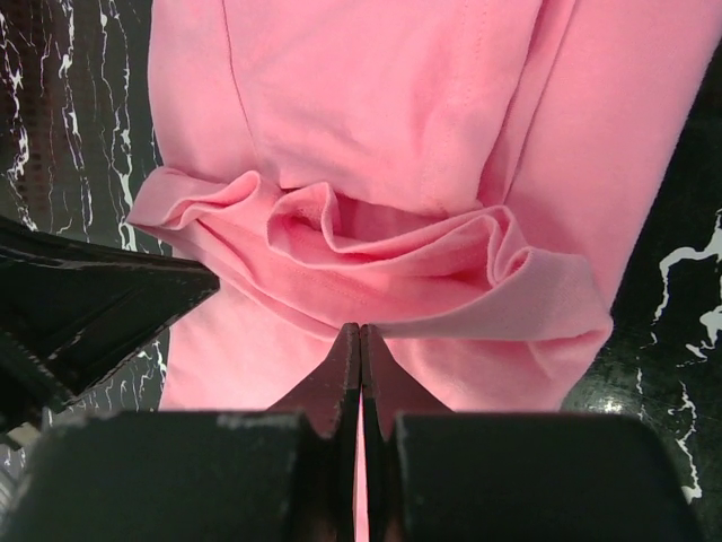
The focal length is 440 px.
farther from camera (the spot at pixel x=52, y=195 vs the spot at pixel x=466, y=169):
The spot at pixel x=52, y=195
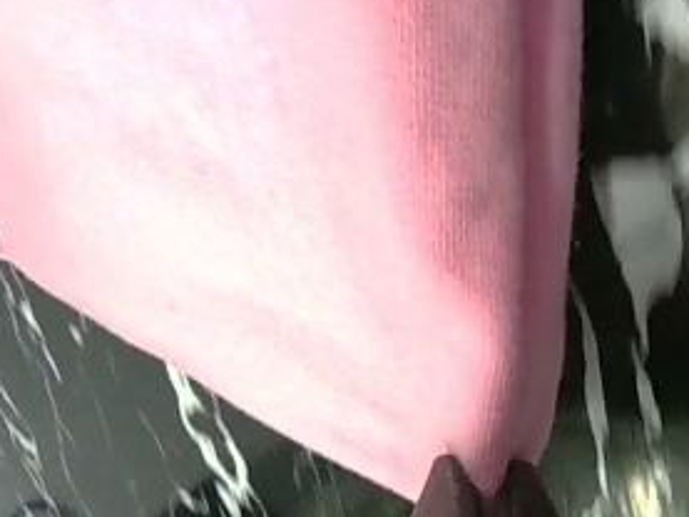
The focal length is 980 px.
farther from camera (the spot at pixel x=195, y=80 vs the spot at pixel x=625, y=374):
The spot at pixel x=195, y=80
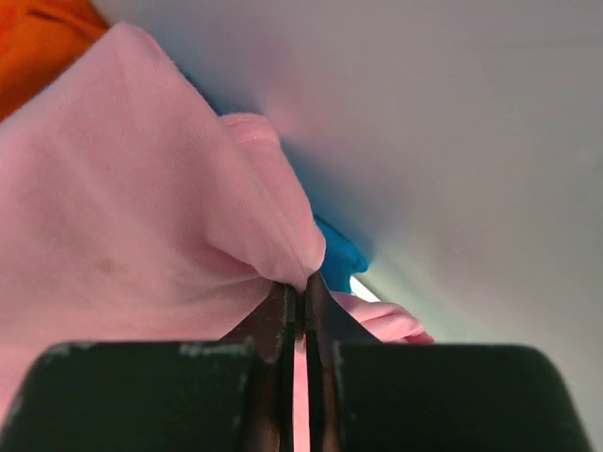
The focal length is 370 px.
farther from camera (the spot at pixel x=122, y=333 vs the spot at pixel x=44, y=176):
The spot at pixel x=122, y=333
